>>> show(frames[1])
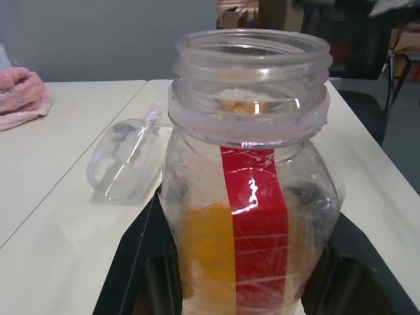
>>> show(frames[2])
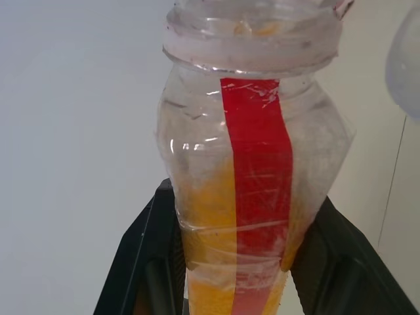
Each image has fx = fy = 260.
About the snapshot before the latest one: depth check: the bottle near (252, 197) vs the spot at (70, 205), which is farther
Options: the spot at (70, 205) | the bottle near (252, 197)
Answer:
the spot at (70, 205)
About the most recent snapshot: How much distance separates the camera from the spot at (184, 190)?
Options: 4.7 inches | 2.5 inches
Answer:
2.5 inches
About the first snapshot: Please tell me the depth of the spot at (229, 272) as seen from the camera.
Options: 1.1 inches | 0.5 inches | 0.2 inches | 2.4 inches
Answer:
2.4 inches
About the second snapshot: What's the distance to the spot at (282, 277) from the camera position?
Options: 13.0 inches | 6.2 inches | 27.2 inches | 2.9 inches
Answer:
2.9 inches
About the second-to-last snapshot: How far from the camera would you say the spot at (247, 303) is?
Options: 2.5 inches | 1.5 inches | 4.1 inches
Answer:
2.5 inches
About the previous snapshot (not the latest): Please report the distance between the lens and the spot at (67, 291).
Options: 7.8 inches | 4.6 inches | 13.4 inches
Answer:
7.8 inches
